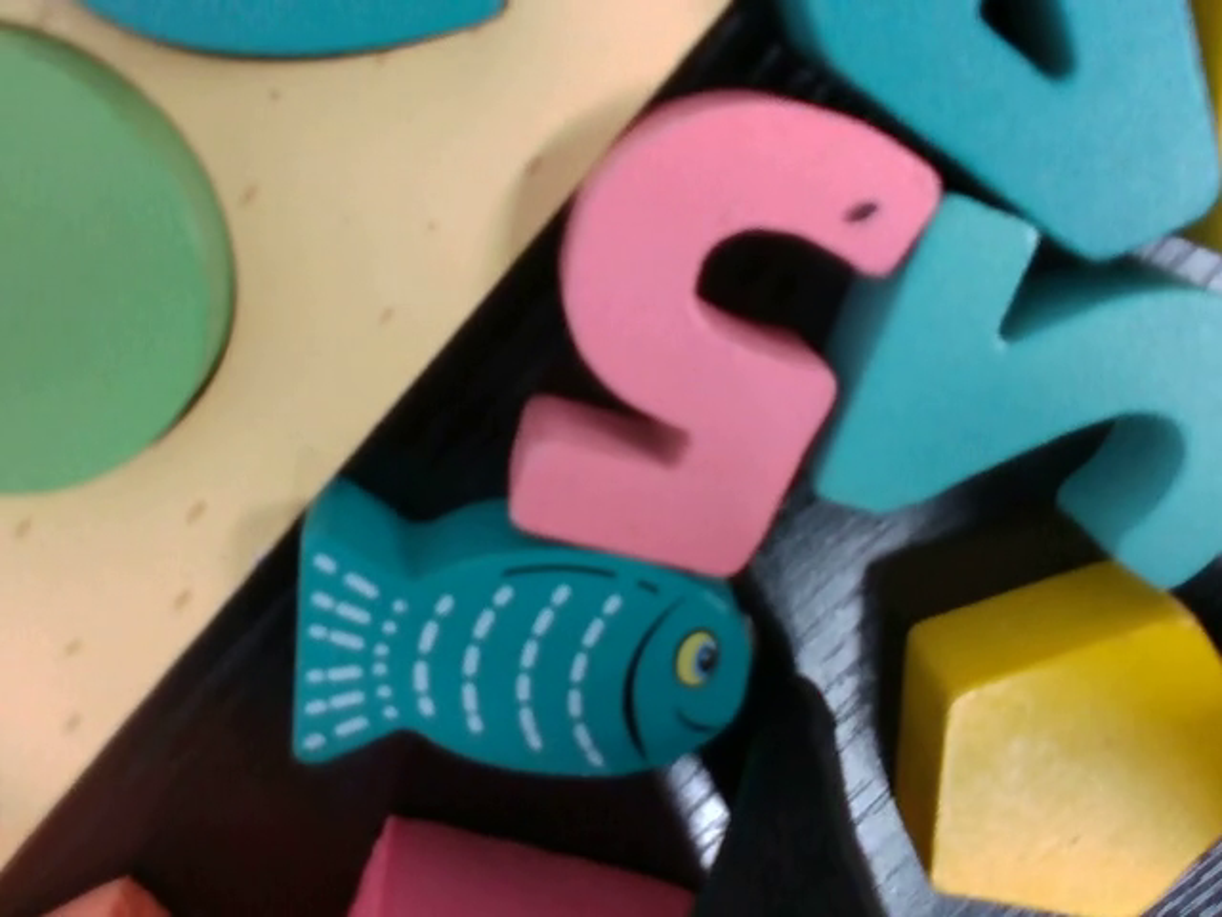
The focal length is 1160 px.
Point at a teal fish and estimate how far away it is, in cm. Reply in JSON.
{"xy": [506, 658], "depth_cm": 9.5}
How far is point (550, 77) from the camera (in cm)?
8.3
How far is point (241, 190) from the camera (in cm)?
8.4
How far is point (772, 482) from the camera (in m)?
0.09
